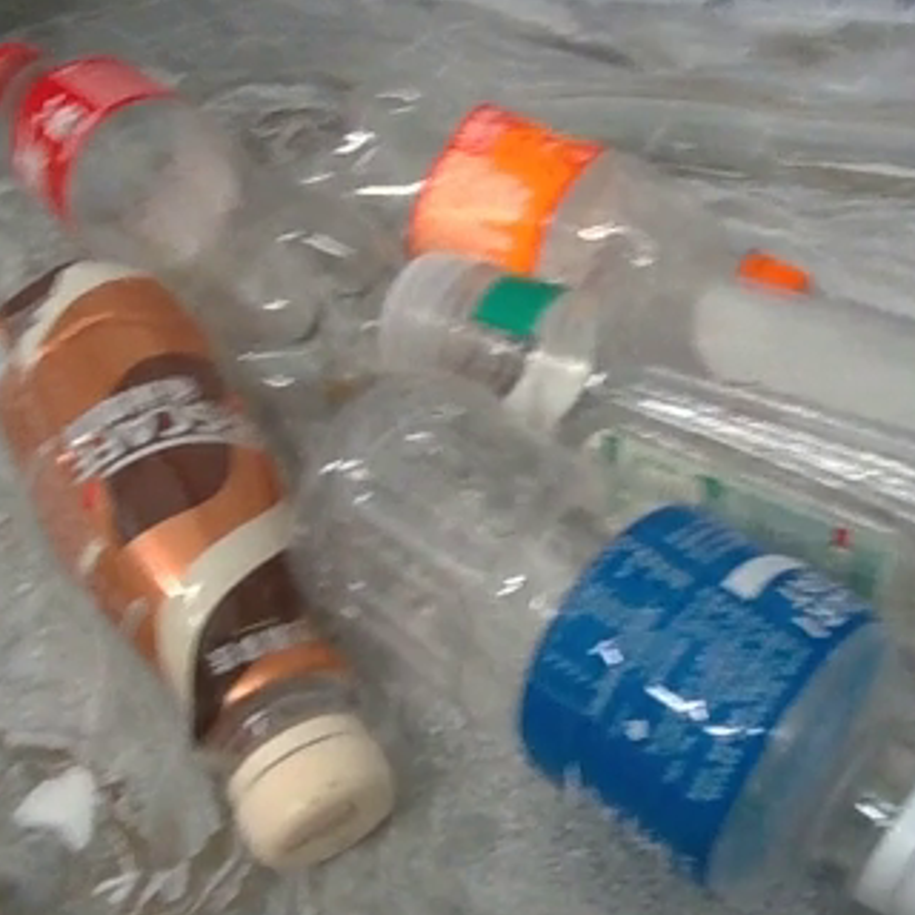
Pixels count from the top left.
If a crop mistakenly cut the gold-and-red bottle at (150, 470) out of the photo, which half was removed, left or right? left
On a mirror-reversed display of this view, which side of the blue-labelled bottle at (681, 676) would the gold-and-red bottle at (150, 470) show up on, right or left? right
